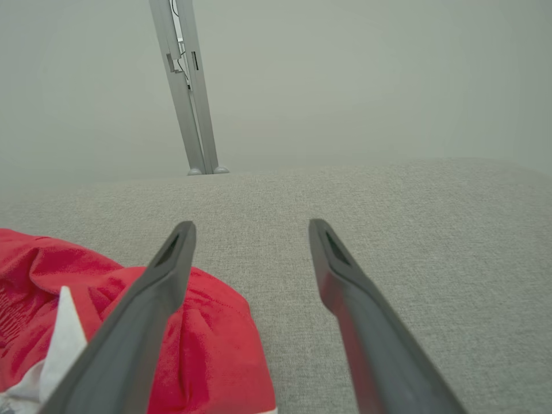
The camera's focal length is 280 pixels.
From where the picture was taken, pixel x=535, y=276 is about 9.1 inches away.
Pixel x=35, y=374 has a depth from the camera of 4.8 inches.
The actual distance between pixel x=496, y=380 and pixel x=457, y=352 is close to 0.9 inches.
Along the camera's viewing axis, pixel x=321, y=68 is 23.1 inches out.
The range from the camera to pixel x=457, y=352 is 7.2 inches.
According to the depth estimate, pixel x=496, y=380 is 6.7 inches from the camera.
